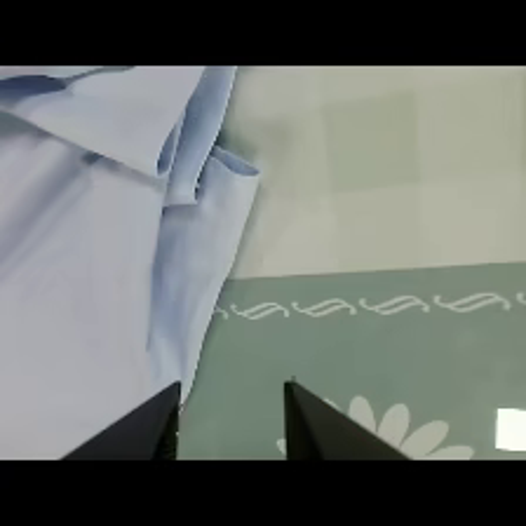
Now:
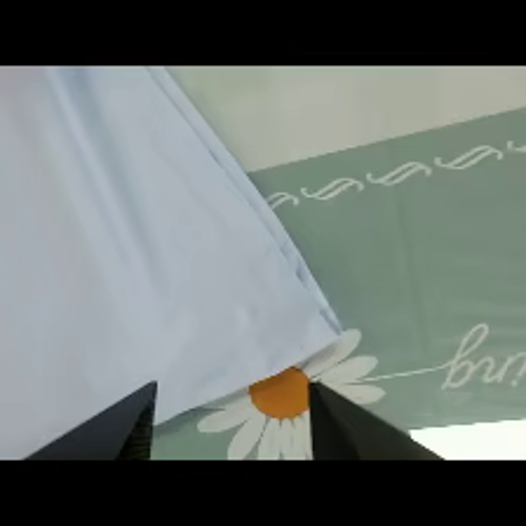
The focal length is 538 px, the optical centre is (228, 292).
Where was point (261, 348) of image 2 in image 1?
hidden
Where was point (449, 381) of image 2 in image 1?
out of view
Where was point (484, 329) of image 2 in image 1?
out of view
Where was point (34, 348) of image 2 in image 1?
[129, 395]
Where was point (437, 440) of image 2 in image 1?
out of view
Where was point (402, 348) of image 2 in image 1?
out of view
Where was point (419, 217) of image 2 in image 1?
out of view
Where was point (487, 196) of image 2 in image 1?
out of view
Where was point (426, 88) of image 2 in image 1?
out of view
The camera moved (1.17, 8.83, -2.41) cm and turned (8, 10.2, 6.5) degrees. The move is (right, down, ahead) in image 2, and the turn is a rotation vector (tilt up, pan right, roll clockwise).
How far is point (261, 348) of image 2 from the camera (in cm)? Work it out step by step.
Match in image 1: hidden, so can't triangulate
Depth by eye ≈ 32.8 cm
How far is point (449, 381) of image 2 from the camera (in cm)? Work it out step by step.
Match in image 1: out of view, so can't triangulate
Depth by eye ≈ 31.8 cm
